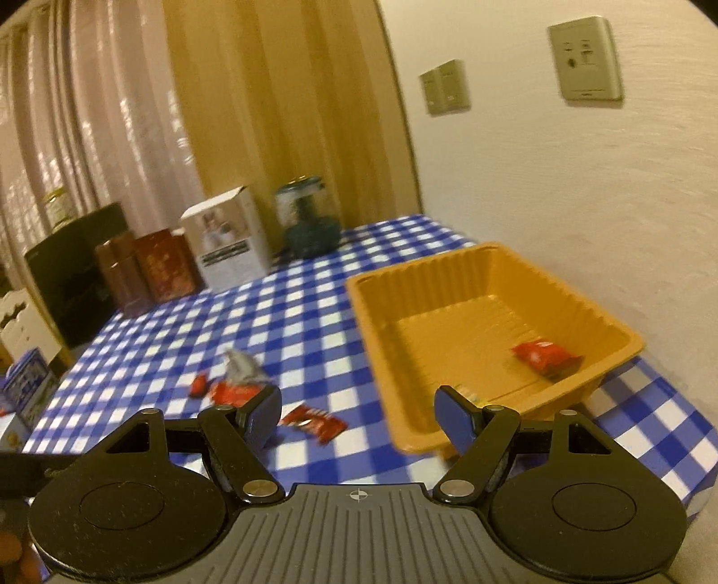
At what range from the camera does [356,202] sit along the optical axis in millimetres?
797

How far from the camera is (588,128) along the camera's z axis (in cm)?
24.3

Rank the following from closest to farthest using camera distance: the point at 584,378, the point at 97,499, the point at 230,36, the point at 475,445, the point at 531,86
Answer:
the point at 97,499, the point at 475,445, the point at 584,378, the point at 531,86, the point at 230,36

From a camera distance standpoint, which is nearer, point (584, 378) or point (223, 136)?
point (584, 378)

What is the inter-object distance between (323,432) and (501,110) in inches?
18.09

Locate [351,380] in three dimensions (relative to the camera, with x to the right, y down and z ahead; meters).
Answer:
(-0.006, 0.075, 0.356)

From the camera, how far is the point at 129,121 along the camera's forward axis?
1189mm

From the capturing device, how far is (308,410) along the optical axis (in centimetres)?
31.6

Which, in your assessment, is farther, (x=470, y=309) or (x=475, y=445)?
(x=470, y=309)

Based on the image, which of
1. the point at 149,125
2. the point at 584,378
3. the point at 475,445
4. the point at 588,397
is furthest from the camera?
the point at 149,125

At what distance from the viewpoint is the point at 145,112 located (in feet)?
3.934

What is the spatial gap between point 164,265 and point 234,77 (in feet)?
1.515

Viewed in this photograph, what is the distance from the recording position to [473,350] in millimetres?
349

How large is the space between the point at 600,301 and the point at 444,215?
45.5 cm

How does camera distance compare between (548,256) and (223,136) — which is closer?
(548,256)

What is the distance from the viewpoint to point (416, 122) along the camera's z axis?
2.214 feet

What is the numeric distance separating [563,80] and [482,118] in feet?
0.656

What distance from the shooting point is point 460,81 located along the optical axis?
0.428 metres

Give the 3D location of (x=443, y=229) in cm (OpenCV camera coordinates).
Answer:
(18.7, -17.6, 69.9)

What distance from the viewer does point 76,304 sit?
2.717 feet

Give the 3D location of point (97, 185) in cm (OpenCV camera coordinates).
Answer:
(-134.8, -64.9, 127.1)

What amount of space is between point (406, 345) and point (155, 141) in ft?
5.386

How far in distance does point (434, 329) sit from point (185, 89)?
74.9cm
